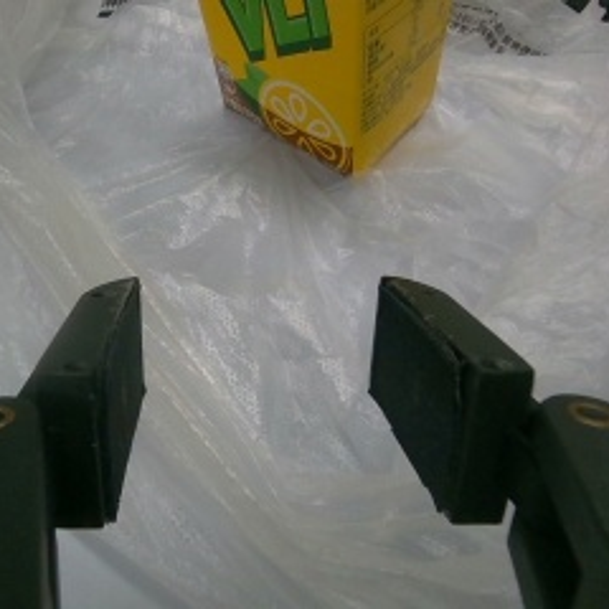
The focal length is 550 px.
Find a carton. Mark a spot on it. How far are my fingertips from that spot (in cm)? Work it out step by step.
Where the fingertips would meet: at (270, 336), depth ~ 11.2 cm
Carton: at (323, 69), depth ~ 14.7 cm
Forward = object depth - fingertip depth = 14.7 - 11.2 = 3.5 cm
Right of the fingertips ~ 1.7 cm
Down from the fingertips ~ -6.9 cm
Total distance = sqrt(forward**2 + right**2 + down**2) = sqrt(3.5**2 + 1.7**2 + (-6.9)**2) = 7.9 cm
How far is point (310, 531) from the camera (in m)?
0.136
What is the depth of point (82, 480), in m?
0.074
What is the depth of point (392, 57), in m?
0.145
